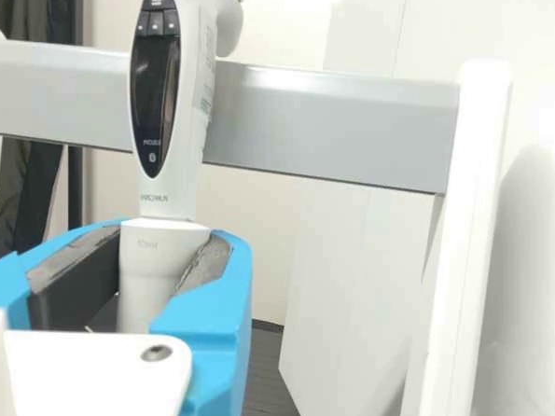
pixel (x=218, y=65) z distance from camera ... 196 mm
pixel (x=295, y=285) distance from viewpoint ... 493 mm
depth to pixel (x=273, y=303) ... 1022 mm
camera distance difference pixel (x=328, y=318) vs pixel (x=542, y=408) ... 204 mm
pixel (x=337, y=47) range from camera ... 415 mm
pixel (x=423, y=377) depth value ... 173 mm
